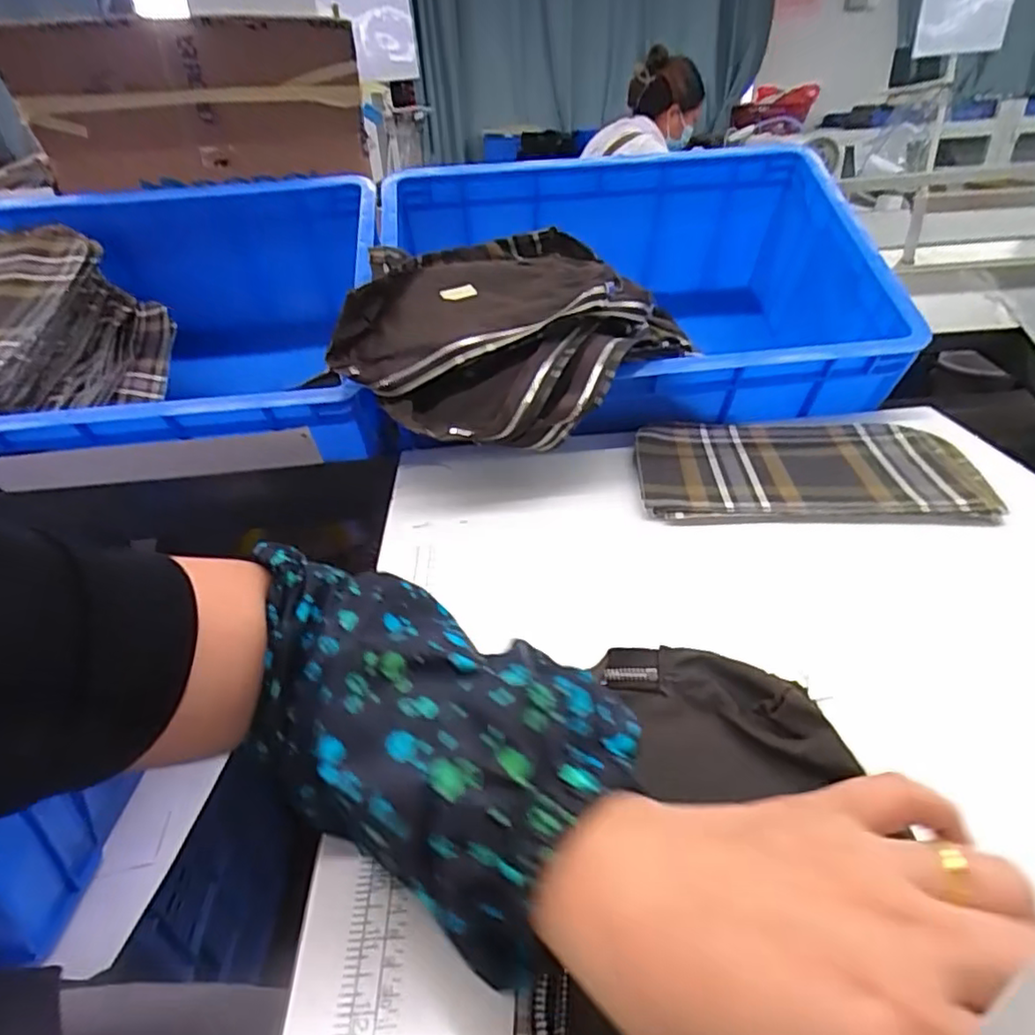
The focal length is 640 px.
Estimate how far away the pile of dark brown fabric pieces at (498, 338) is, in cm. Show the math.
Edge pixels: (326, 348), (693, 348)
True span ≈ 35.1 cm
Apparent span = 693 - 326 = 367 px
Distance = focal length · true span / apparent span = 640 · 35.1 / 367 = 61.2 cm
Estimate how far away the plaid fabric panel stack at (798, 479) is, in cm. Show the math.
Edge pixels: (636, 474), (981, 472)
True span ≈ 29.8 cm
Apparent span = √((981 - 636)² + (474 - 472)²) = 345 px
Distance = focal length · true span / apparent span = 640 · 29.8 / 345 = 55.3 cm
